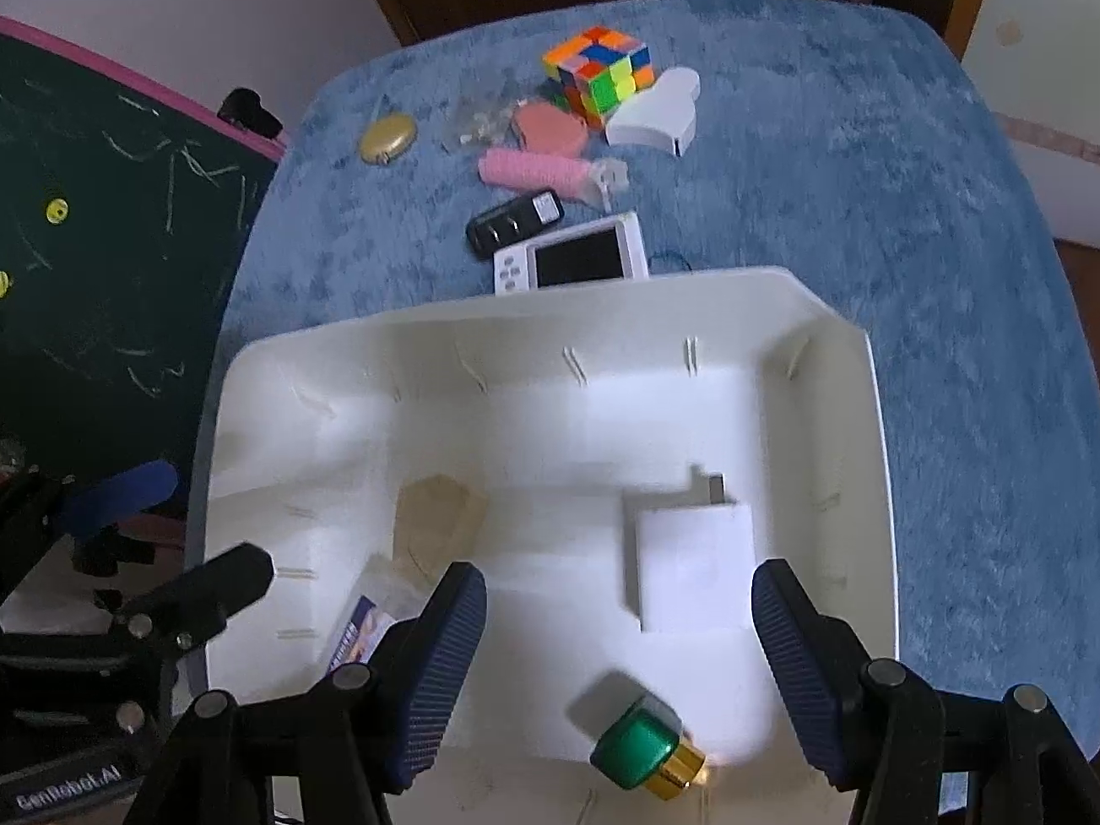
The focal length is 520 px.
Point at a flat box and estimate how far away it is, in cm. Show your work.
Location: (690, 570)
Edge pixels: (693, 506), (699, 631)
Apparent size = √((699 - 693)² + (631 - 506)²) = 125 px
Actual size ≈ 5.5 cm
Depth = focal length × actual size / apparent size = 520 × 5.5 / 125 = 22.9 cm
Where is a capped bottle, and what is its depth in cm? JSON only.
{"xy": [645, 747], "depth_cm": 19.5}
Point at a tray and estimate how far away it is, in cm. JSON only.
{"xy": [877, 484], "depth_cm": 16.7}
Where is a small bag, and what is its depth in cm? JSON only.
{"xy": [479, 124], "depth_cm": 34.9}
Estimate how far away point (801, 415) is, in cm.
25.4
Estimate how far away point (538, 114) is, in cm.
32.4
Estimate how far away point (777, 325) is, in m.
0.225
